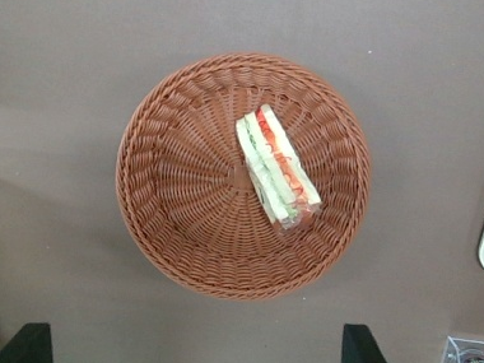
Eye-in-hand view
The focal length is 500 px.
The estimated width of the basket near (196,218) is 0.291 m.
